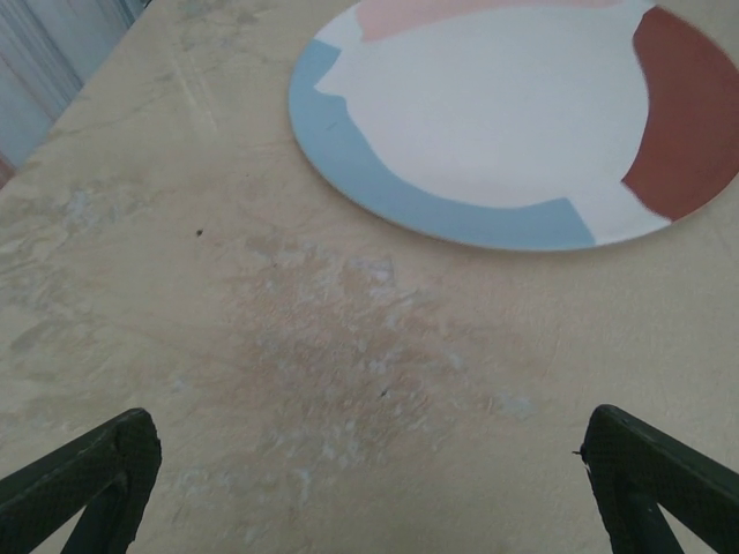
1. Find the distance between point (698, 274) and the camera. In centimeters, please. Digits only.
18.8
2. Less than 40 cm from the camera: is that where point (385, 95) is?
yep
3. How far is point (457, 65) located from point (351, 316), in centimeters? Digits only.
18.2
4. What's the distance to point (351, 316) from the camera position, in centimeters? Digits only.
19.0
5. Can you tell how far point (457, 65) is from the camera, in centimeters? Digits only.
27.7
